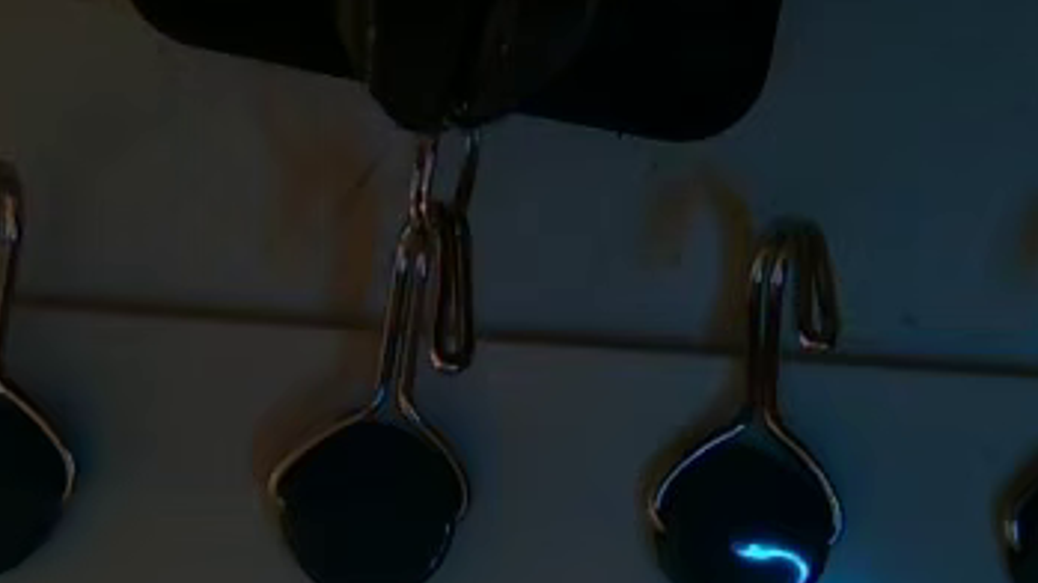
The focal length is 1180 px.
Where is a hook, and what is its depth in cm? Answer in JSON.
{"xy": [795, 251], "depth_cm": 13.2}
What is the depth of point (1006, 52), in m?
0.13
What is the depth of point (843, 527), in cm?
13.5
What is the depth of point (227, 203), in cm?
12.8
